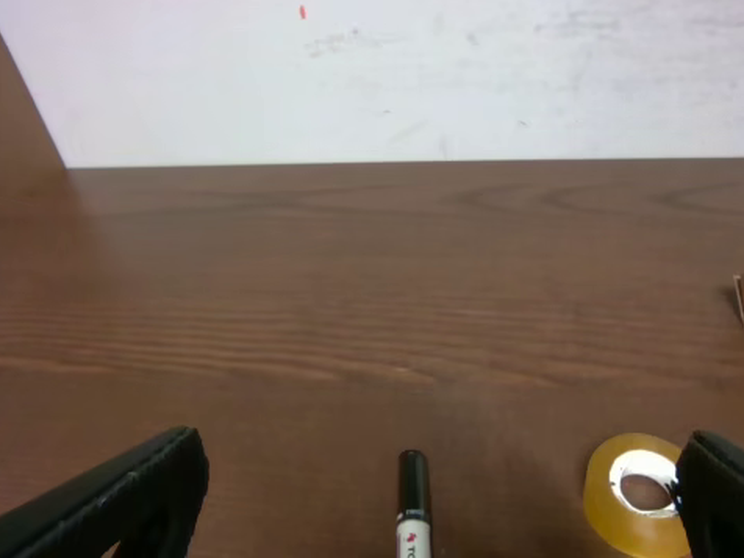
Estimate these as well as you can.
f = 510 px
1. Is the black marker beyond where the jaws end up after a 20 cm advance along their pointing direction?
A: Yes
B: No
B: No
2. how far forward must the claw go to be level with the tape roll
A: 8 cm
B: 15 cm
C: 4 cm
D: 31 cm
A: 8 cm
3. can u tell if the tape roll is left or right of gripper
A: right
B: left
A: right
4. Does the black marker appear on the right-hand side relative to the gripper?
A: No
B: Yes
A: No
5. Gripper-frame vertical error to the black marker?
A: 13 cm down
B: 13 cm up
A: 13 cm down
